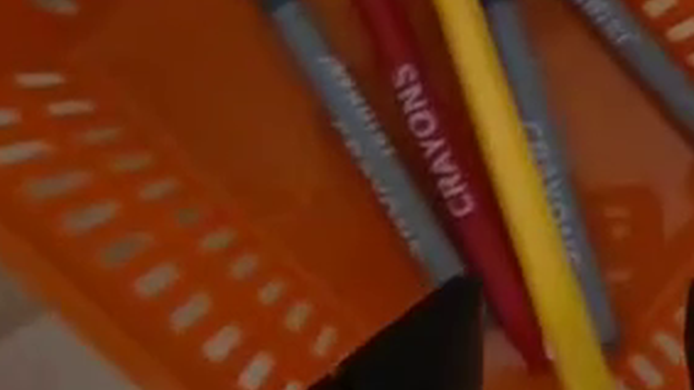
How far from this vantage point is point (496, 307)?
6.32 inches

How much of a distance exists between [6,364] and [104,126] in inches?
2.11

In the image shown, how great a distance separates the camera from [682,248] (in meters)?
0.16

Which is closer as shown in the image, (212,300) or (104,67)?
(212,300)

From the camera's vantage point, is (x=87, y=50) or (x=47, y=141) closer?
(x=47, y=141)

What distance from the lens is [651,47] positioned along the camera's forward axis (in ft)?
0.50

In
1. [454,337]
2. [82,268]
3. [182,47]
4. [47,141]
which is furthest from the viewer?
[182,47]

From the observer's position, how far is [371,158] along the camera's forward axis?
0.524 ft

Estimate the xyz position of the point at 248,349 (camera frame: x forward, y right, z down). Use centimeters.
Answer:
(13.6, -1.5, 2.5)

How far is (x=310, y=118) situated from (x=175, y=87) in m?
0.03

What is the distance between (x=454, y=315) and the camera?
0.301 ft

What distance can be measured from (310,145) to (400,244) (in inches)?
1.06

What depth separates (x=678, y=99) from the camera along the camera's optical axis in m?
0.15

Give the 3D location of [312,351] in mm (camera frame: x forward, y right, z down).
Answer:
(151, -5, 29)

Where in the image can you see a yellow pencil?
(503, 158)

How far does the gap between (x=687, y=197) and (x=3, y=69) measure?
131 mm

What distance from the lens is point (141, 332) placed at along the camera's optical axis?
119mm

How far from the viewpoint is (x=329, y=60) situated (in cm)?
15.9
